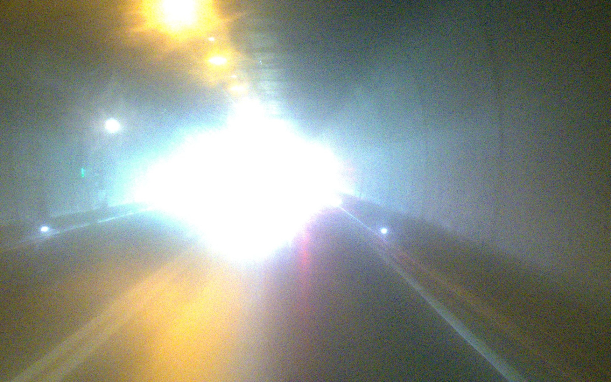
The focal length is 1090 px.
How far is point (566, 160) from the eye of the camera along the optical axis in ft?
46.5

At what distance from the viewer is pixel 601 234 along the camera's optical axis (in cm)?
1191

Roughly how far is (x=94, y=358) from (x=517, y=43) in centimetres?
956

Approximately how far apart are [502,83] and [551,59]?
3.51 metres

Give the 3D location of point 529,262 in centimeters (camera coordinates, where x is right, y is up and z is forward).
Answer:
(314, -103, 1515)

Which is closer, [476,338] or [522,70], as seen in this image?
[476,338]

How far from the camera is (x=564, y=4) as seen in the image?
516 inches

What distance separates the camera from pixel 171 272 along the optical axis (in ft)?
52.7

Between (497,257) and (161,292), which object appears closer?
(161,292)

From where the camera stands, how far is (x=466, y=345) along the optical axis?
9722mm

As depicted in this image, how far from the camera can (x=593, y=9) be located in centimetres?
1194

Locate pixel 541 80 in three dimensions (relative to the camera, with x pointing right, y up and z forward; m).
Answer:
(3.31, 1.48, 15.21)

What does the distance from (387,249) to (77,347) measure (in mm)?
12202

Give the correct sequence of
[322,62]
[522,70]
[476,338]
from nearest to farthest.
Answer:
[476,338] → [522,70] → [322,62]

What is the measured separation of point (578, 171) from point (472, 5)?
5898mm

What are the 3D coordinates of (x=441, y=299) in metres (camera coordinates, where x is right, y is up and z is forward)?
(1.65, -1.33, 13.01)

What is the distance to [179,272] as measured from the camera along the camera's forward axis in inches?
630

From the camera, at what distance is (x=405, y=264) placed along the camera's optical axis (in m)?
17.6

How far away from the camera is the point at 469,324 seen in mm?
10844

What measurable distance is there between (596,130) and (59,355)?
6.80m

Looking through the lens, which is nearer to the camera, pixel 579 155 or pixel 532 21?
pixel 579 155

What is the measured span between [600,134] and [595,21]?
4.08 ft

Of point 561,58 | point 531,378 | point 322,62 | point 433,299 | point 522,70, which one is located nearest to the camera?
point 531,378
